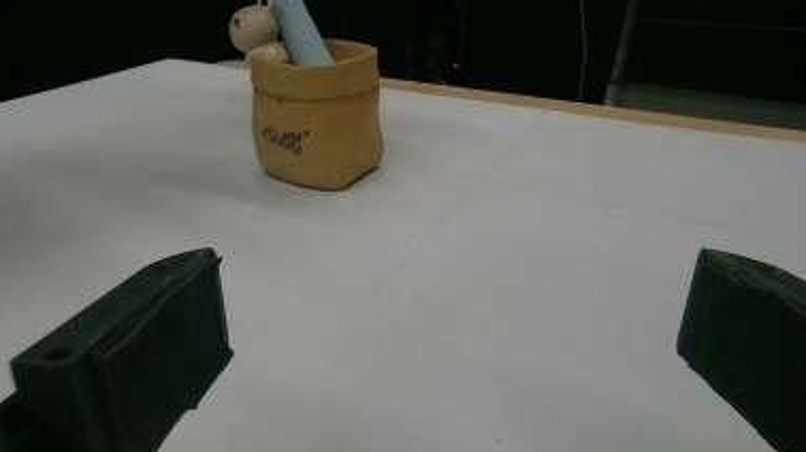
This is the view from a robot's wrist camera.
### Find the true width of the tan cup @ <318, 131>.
7.9 cm.

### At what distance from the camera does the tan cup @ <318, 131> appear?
27.2 cm.

